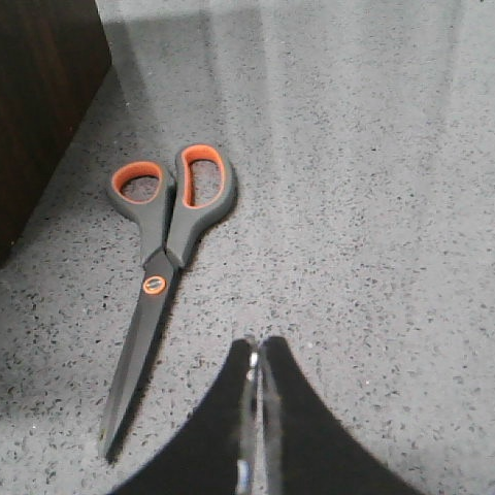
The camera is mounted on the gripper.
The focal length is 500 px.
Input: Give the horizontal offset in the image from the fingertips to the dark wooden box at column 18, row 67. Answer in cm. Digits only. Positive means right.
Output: -13.6
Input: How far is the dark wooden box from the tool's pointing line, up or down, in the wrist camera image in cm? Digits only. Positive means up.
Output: +5.9
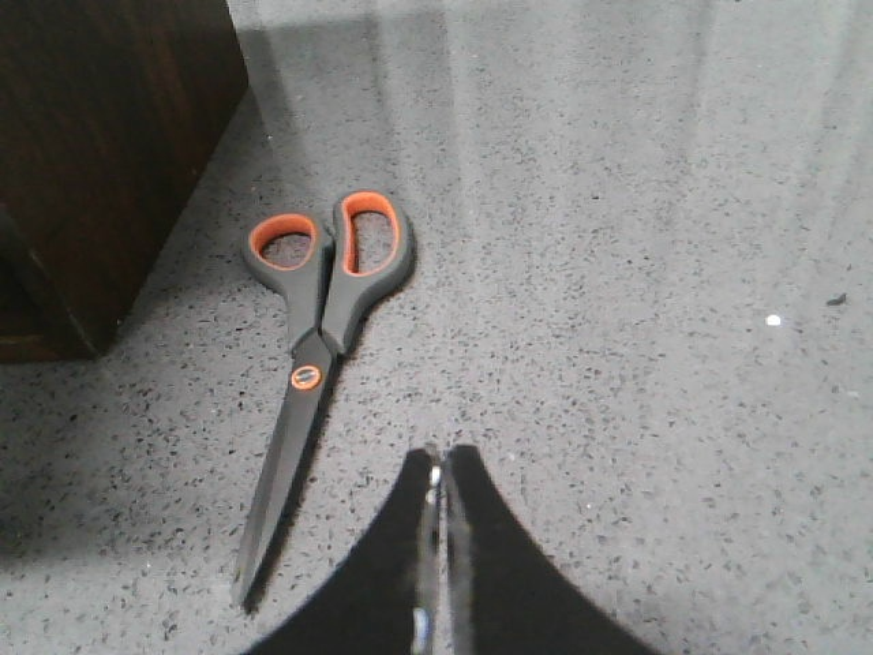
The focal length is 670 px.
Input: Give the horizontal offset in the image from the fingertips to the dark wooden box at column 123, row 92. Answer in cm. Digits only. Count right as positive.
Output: -13.6
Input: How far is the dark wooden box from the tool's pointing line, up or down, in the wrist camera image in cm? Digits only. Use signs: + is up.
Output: +5.8
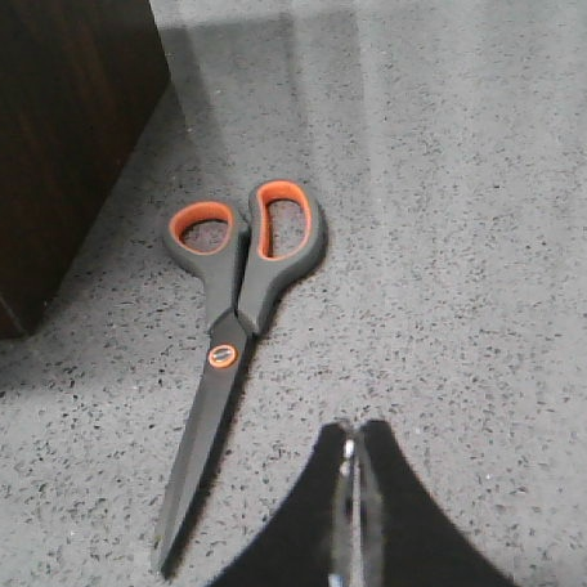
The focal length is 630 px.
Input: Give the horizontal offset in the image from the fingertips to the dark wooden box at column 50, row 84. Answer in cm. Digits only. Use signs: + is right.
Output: -13.7
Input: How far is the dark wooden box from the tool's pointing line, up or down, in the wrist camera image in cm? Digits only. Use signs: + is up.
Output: +5.9
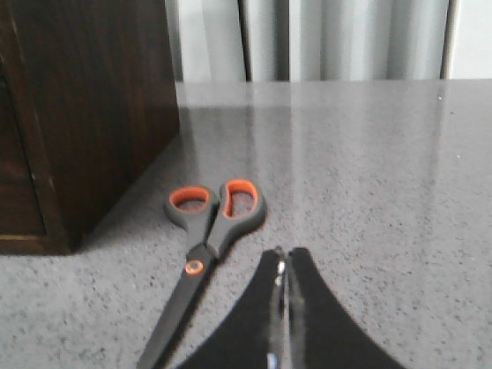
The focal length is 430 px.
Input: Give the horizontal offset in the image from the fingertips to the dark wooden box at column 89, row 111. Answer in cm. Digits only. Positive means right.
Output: -13.6
